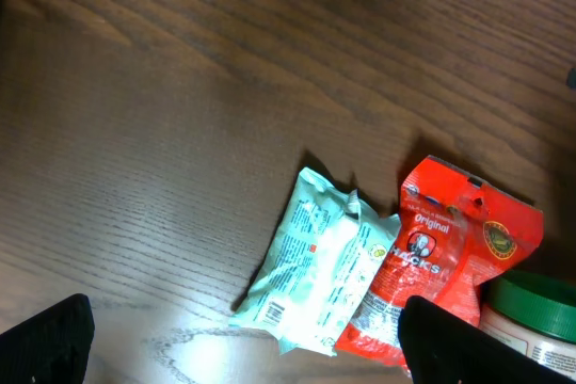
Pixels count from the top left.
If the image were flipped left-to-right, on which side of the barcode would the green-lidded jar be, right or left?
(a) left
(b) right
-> a
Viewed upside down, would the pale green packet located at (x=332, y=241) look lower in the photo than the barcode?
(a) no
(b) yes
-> b
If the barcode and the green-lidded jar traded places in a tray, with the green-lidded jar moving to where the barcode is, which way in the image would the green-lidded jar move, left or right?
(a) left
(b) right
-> a
